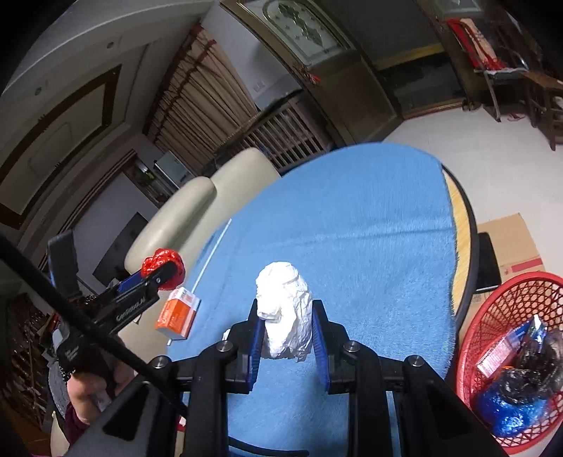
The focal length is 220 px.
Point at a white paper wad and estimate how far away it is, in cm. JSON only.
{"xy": [287, 312], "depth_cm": 10.4}
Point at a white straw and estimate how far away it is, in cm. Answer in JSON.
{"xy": [211, 253], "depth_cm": 80.4}
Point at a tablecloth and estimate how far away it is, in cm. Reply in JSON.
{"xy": [352, 218], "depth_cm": 42.6}
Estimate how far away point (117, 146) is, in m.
3.33
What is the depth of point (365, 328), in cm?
25.5
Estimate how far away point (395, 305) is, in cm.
24.8
